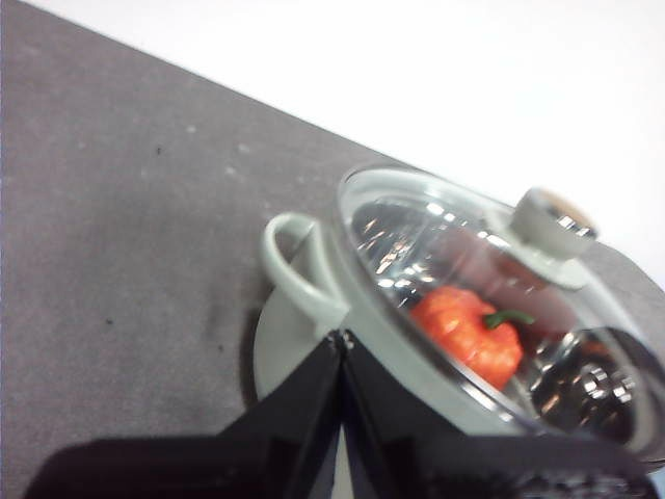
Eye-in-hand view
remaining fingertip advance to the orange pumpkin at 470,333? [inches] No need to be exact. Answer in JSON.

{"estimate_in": 6}

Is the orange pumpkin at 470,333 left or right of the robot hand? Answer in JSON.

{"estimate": "right"}

